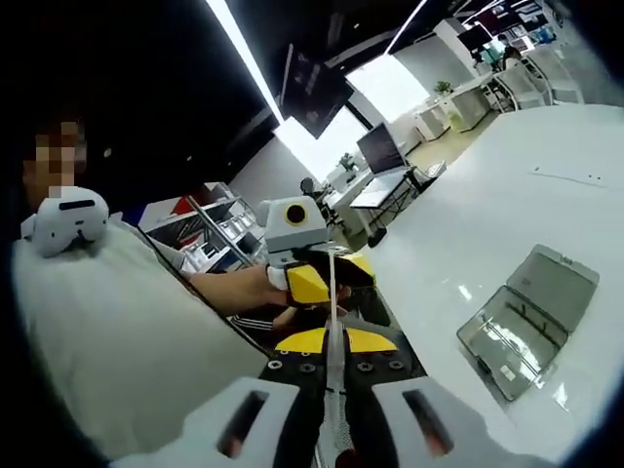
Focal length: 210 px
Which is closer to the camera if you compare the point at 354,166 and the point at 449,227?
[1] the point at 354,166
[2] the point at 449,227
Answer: 2
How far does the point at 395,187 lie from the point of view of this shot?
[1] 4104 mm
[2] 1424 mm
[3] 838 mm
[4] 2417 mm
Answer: 3
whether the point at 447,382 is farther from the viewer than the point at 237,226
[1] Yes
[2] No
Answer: 2
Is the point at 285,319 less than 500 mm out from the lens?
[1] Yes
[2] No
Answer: 2
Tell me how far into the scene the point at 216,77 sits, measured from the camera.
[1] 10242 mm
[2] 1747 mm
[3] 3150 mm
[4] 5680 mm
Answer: 2
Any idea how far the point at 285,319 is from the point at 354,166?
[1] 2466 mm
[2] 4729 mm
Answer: 1
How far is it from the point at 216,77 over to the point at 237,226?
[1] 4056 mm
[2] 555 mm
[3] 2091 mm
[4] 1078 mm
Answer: 3
